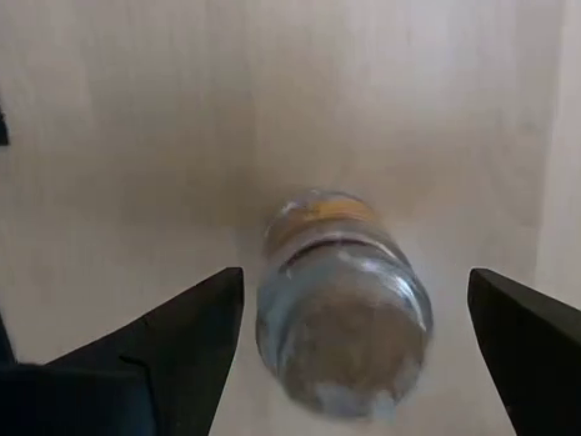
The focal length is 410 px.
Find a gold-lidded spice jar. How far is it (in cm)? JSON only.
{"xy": [345, 311], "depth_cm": 8.1}
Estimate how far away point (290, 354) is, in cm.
8.3
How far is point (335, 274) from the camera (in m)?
0.09
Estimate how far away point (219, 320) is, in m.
0.09
